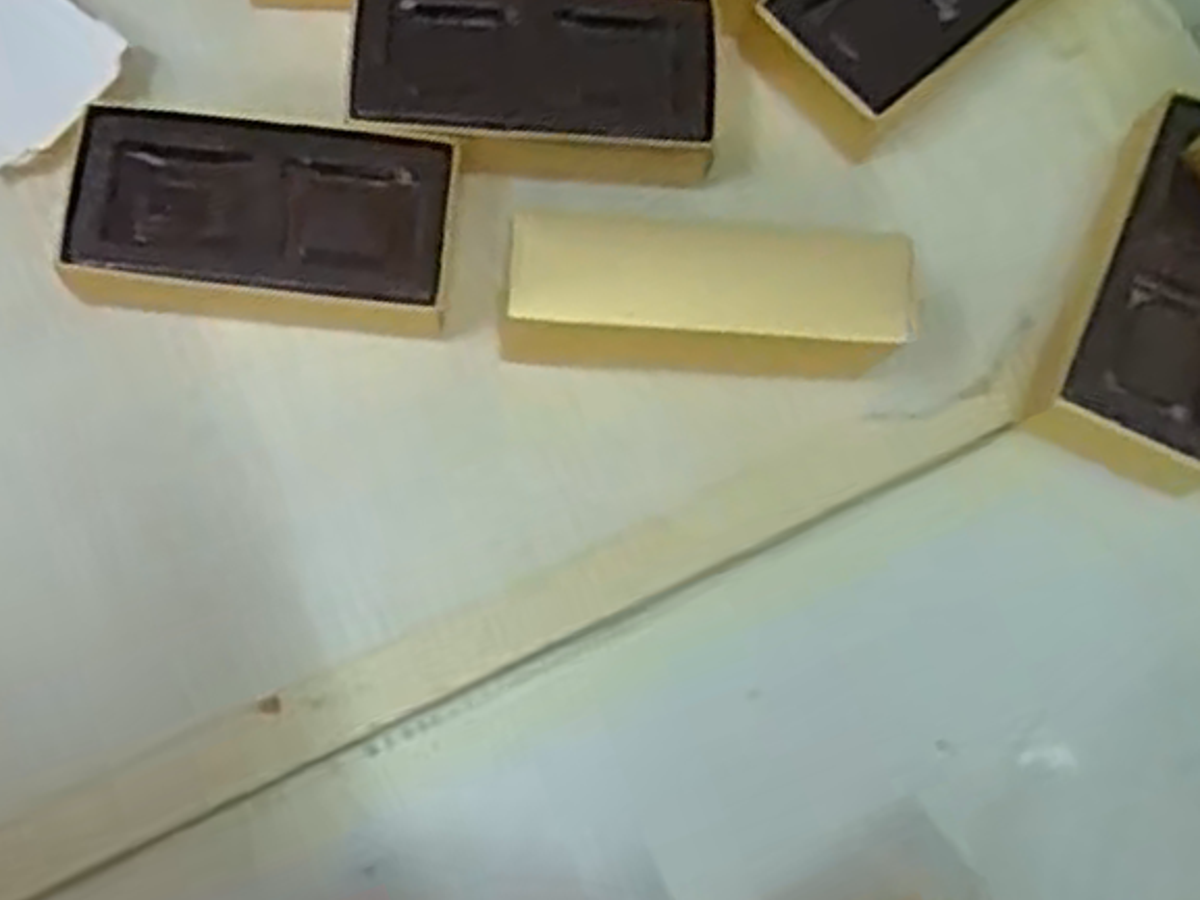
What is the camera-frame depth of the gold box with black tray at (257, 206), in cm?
45.3
